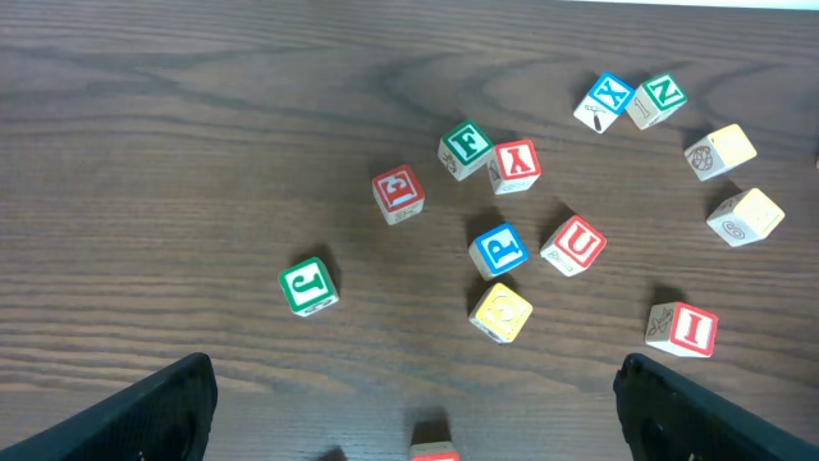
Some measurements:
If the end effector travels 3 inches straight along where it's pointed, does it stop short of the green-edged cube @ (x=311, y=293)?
yes
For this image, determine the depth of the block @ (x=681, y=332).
11.2 inches
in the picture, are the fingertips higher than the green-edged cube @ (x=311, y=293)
no
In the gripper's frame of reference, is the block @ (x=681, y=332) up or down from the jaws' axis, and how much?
4.5 inches down
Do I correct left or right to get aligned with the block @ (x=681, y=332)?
right
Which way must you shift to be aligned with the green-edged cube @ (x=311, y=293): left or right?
left
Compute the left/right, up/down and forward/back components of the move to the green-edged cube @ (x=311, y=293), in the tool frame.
2.7 inches left / 3.5 inches down / 6.4 inches forward
